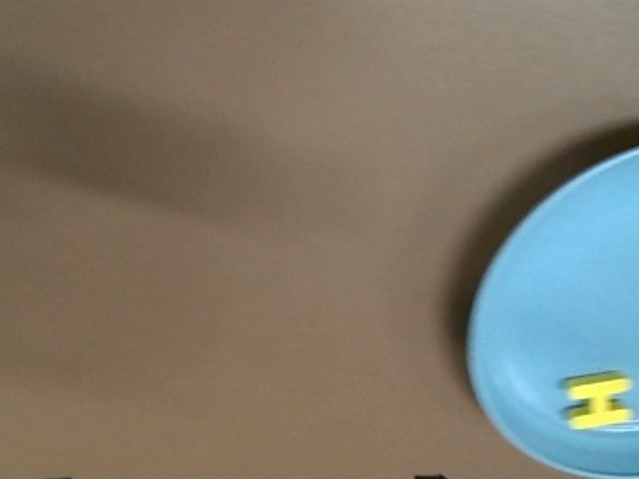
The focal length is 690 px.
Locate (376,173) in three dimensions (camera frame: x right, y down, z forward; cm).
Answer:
(2.6, -3.1, 32.4)

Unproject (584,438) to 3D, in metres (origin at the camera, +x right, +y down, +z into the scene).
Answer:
(0.146, 0.110, 0.383)

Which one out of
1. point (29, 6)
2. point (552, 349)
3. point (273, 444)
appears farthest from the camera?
point (273, 444)

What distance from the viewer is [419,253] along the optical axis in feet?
1.12

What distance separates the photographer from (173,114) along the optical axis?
12.14 inches

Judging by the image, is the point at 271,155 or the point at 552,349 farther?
the point at 552,349

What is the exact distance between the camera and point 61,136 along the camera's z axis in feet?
1.02

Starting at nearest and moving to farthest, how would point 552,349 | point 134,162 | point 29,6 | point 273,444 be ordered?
point 29,6, point 134,162, point 552,349, point 273,444

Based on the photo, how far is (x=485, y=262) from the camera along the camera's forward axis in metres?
0.35

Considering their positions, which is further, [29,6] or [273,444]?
[273,444]

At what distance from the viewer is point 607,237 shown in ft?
1.11

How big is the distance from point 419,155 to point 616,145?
91 millimetres

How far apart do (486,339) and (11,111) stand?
0.25 metres

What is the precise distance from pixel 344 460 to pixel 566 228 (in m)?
0.18

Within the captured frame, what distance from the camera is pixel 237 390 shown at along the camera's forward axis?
375 mm

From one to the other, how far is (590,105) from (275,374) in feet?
0.67

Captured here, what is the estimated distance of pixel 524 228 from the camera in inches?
12.41

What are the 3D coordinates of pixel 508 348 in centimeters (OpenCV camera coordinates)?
(9.7, 5.6, 35.9)

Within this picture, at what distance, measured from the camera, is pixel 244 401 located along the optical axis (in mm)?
378

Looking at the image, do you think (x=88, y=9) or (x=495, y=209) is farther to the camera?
(x=495, y=209)

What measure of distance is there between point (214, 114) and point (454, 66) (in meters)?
0.11

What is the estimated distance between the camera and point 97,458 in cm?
39.2

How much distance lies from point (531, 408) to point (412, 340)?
0.08 m
